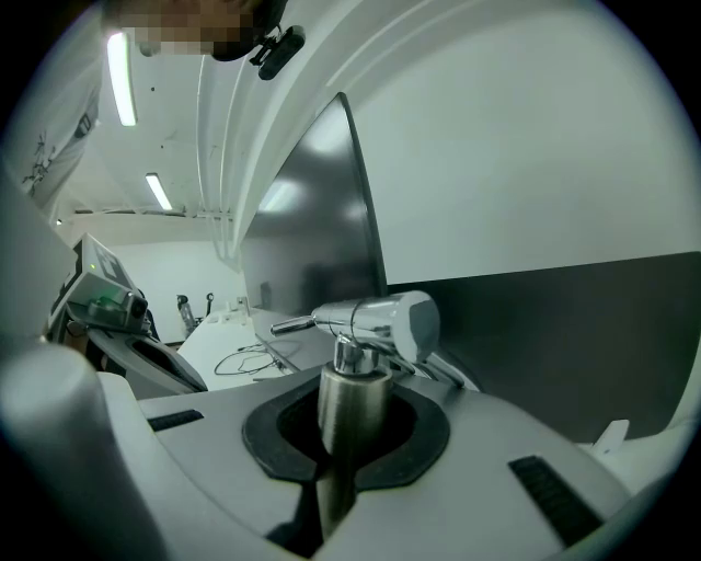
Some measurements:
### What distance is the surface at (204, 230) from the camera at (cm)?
Around 325.7 cm

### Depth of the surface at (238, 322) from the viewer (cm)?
Around 145.7 cm

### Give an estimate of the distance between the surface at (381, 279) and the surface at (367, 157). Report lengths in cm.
Around 41.1 cm

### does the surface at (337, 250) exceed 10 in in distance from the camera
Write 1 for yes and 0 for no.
0

